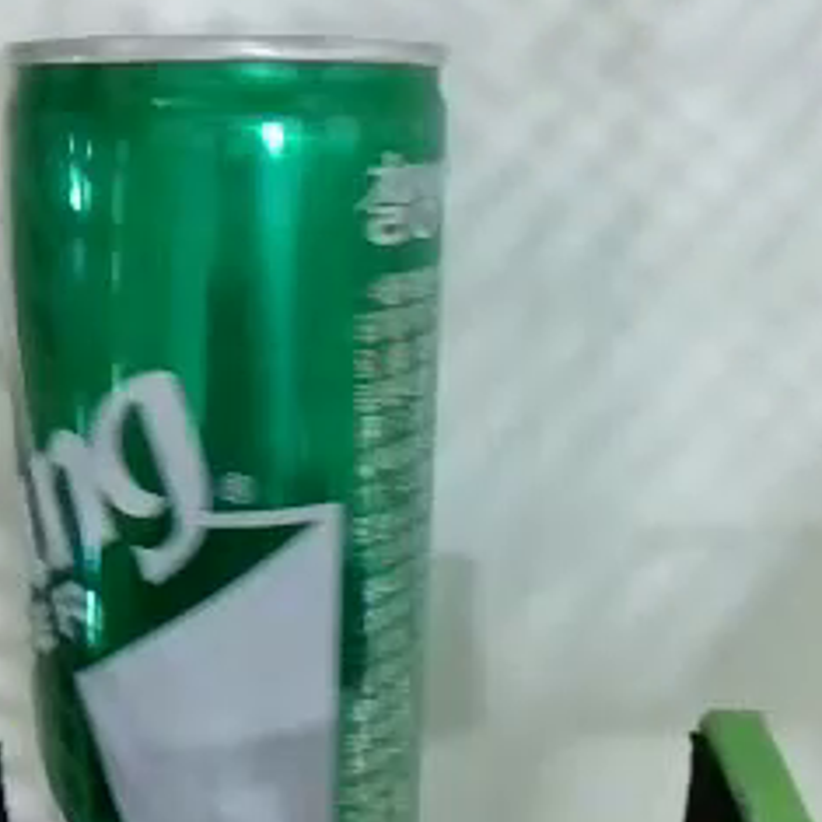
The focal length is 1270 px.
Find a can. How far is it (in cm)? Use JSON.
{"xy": [225, 197], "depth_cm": 12.7}
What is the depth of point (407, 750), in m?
0.165
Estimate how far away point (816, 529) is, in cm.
19.0
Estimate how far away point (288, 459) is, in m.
0.136
